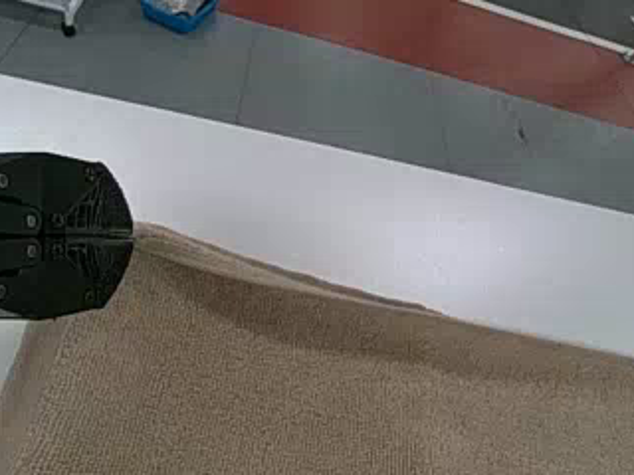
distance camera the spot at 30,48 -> About 136.1 cm from the camera.
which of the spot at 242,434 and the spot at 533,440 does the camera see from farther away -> The spot at 533,440 is further.
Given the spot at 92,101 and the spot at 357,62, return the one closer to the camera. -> The spot at 92,101.
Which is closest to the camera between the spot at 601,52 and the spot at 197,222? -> the spot at 197,222
